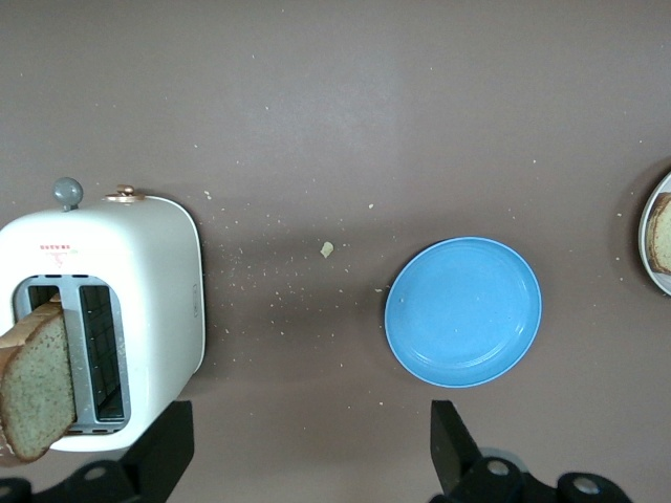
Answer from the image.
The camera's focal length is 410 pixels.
sideways offset of the plate located at (464, 306) from fingertips:
right by 6.7 in
sideways move to the toaster:
left by 6.7 in
fingertip distance (the bread located at (36, 377)):
10.8 in
gripper line to the toaster, vertical (wrist cam):
up by 1.8 in
